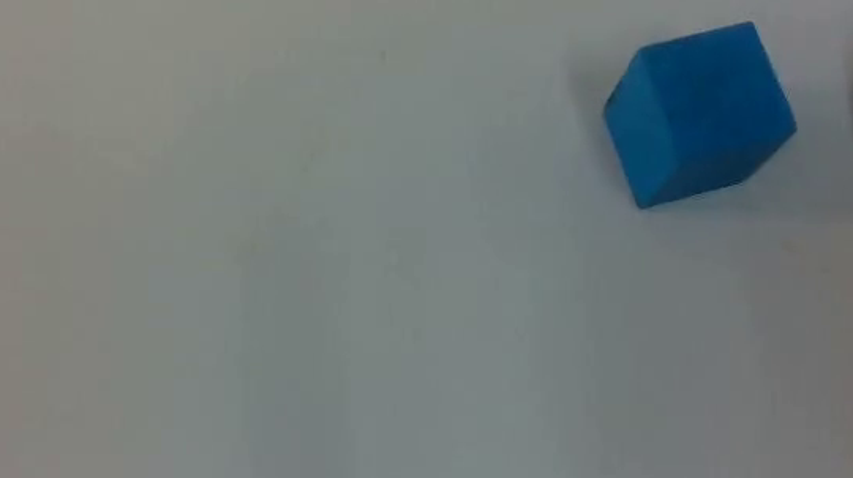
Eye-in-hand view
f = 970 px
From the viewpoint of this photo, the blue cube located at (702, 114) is 37.3 cm away.
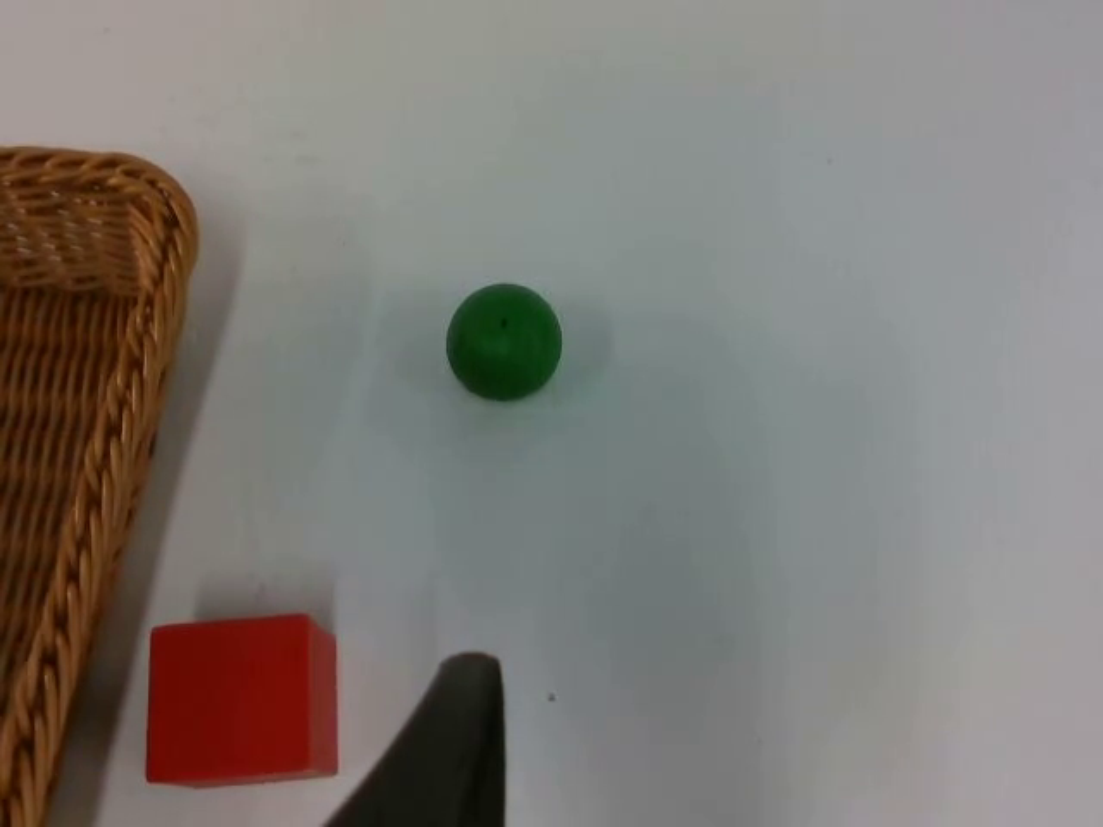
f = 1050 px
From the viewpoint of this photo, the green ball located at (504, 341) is 38.6 cm away.
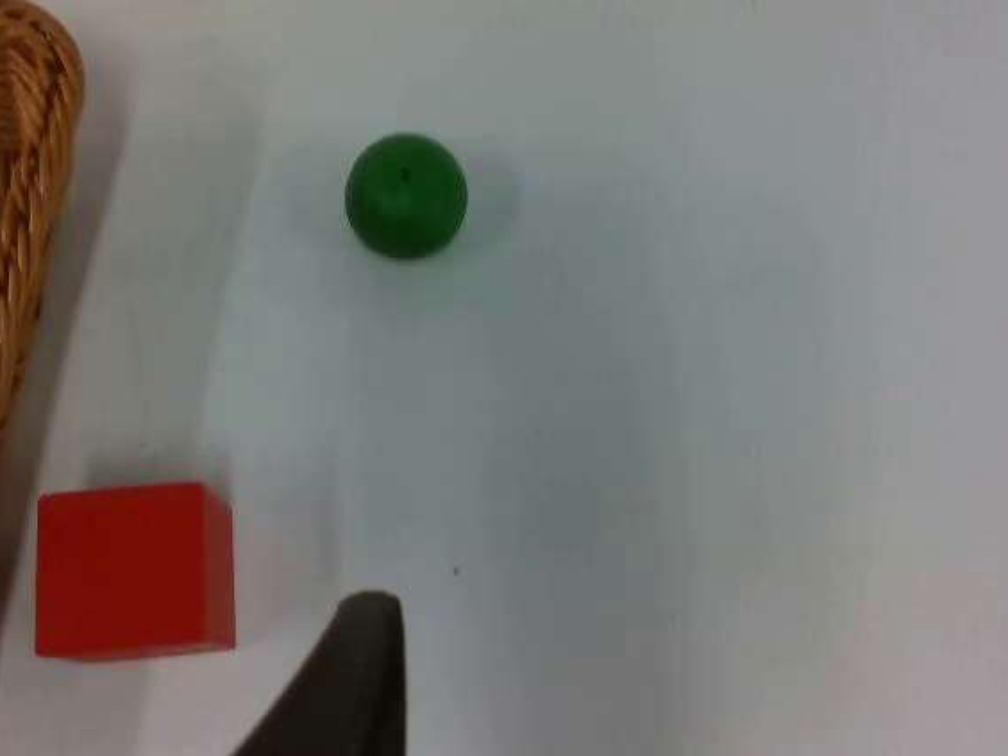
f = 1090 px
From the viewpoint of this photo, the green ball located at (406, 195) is 38.0 cm away.
